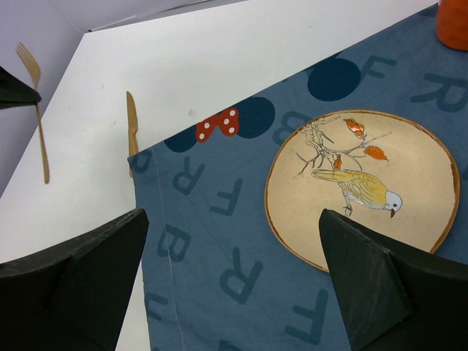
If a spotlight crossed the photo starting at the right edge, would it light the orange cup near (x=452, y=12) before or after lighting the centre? before
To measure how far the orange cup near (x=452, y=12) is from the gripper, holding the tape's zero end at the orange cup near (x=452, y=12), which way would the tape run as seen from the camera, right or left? left
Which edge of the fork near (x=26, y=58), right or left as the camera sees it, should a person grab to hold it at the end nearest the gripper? right
